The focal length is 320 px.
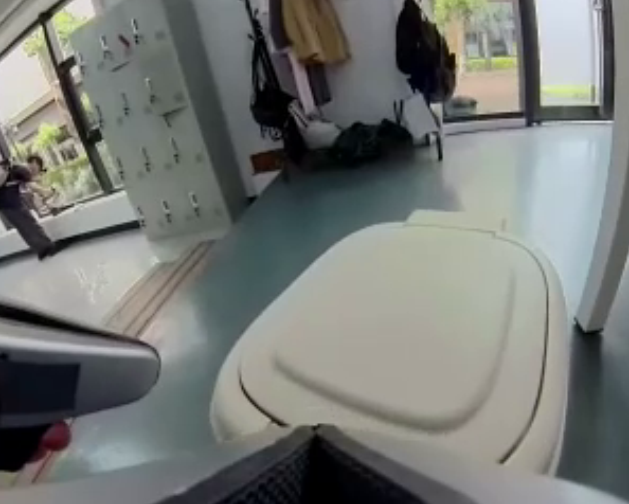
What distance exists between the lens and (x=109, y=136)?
88.07 inches

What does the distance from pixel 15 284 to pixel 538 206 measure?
14.871ft

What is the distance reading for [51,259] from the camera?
3157mm

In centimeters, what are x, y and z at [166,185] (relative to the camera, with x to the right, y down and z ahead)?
(-117.7, -54.1, 239.3)

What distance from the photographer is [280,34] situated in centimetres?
173.3

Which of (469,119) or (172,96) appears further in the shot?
(469,119)

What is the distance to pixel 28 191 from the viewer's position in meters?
3.180

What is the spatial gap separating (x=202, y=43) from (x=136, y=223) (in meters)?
1.954

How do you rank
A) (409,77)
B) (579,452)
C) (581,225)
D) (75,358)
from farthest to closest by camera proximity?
(409,77)
(581,225)
(579,452)
(75,358)

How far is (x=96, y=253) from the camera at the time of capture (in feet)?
9.236

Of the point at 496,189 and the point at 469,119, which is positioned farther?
the point at 469,119

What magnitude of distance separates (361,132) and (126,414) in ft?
6.507

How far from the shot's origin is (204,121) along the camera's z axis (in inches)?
86.76

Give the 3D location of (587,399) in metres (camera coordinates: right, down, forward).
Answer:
(0.532, 0.278, 0.471)

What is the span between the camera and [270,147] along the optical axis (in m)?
2.557

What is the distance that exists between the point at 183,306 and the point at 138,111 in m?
1.810

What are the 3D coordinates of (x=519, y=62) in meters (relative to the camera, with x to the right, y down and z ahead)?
(1.670, -1.570, 2.159)

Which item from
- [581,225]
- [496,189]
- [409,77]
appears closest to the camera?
[581,225]

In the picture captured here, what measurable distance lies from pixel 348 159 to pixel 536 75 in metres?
1.805

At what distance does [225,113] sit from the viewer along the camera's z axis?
2459 millimetres

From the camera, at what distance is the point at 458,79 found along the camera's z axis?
2.374 meters

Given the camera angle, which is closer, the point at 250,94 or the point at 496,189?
the point at 496,189

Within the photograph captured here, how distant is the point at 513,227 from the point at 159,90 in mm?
2310
